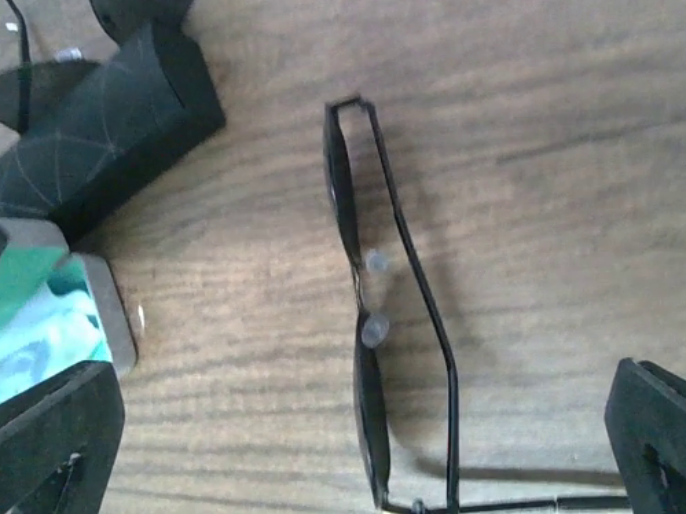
> Range to the black case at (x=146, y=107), in mm? No need to be exact. Number only.
238
> If I wanted my jaws lined up with the black case, how far would I slide sideways, in mm? No need to be exact. Number only. Positive means right.
-97
> Gripper-frame vertical error to the black case, in mm? No need to be exact. Number only. Use signs: + is down.
-8
